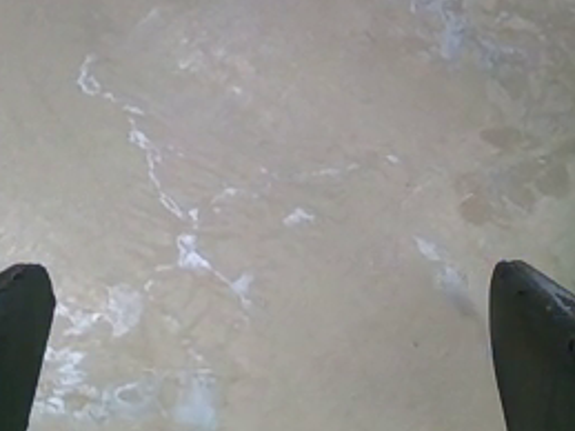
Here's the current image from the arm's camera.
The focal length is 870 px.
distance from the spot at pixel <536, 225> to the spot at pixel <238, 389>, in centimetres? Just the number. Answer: 15.4
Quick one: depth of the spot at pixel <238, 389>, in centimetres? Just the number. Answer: 36.0
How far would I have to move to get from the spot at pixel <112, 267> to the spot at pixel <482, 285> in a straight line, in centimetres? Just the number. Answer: 16.1
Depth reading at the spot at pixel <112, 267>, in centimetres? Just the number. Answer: 36.0
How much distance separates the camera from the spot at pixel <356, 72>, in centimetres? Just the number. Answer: 39.3
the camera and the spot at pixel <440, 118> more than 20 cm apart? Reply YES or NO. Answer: YES
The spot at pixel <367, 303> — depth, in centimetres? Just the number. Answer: 37.6
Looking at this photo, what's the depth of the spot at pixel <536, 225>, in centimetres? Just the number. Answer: 39.6
